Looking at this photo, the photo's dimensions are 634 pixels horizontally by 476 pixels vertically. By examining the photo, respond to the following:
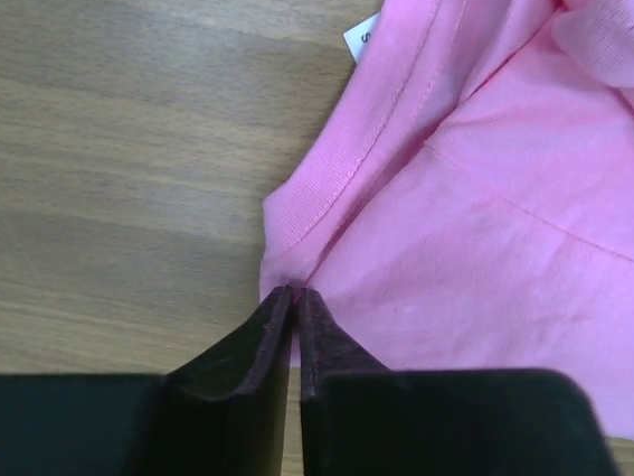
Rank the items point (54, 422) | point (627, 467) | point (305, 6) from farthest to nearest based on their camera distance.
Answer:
point (627, 467) → point (305, 6) → point (54, 422)

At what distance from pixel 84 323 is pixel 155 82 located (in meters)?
0.09

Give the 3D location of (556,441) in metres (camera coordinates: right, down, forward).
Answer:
(0.017, 0.014, 0.030)

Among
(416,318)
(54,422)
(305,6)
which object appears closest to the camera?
(54,422)

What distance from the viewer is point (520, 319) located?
0.15 metres

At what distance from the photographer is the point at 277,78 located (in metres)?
0.14

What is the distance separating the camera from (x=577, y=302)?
0.497 feet

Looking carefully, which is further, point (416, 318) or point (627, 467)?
point (627, 467)

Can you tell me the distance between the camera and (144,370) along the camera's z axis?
172 mm

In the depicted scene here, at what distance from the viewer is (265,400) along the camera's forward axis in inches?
3.00

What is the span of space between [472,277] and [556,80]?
6.6cm

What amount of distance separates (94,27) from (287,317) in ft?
0.34

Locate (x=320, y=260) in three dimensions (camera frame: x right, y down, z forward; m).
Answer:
(0.001, 0.008, 0.150)

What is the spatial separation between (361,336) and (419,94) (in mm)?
82

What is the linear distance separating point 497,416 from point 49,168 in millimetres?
158

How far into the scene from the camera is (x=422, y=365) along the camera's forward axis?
0.16 m

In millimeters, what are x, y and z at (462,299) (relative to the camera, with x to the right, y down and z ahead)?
(50, 21, 151)

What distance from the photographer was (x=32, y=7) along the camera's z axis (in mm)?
130

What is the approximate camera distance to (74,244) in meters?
0.15

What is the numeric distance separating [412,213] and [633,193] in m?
0.07

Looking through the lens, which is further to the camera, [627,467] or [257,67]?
[627,467]

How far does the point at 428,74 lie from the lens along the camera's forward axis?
133 mm

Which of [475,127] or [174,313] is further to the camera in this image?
[174,313]
